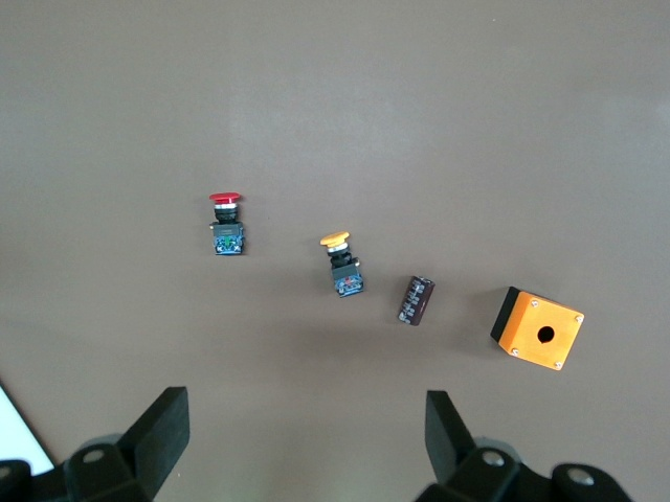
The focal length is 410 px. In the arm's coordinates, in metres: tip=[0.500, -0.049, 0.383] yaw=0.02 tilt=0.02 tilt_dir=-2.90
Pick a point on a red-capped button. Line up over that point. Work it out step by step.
Red-capped button: at (228, 198)
Spot straight below the gripper: (331, 264)
Offset right in the image ≈ -0.127 m
Offset up in the image ≈ 0.088 m
Image right, in the arm's axes = (cos(yaw), sin(yaw)) = (cos(0.02), sin(0.02)) = (1.000, 0.020)
Image up, in the arm's axes = (-sin(yaw), cos(yaw)) = (-0.020, 1.000)
Move = offset right × image right + offset up × image up = -0.127 × (1.000, 0.020) + 0.088 × (-0.020, 1.000) = (-0.129, 0.085) m
Target = tip + move = (0.500, -0.049) + (-0.129, 0.085) = (0.371, 0.036) m
Length of the move = √((-0.129)² + 0.085²) = 0.154 m
Lined up before the move (within 0.02 m)? 0.154 ≥ 0.02, so no
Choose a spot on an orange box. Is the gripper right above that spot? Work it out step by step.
Orange box: at (536, 328)
Spot straight below the gripper: (331, 264)
Offset right in the image ≈ 0.251 m
Offset up in the image ≈ -0.076 m
Image right, in the arm's axes = (cos(yaw), sin(yaw)) = (cos(0.02), sin(0.02)) = (1.000, 0.020)
Image up, in the arm's axes = (-sin(yaw), cos(yaw)) = (-0.020, 1.000)
Move = offset right × image right + offset up × image up = 0.251 × (1.000, 0.020) + (-0.076) × (-0.020, 1.000) = (0.253, -0.071) m
Target = tip + move = (0.500, -0.049) + (0.253, -0.071) = (0.753, -0.120) m
Length of the move = √(0.253² + (-0.071)²) = 0.263 m
Lined up (within 0.02 m)? 0.263 ≥ 0.02, so no
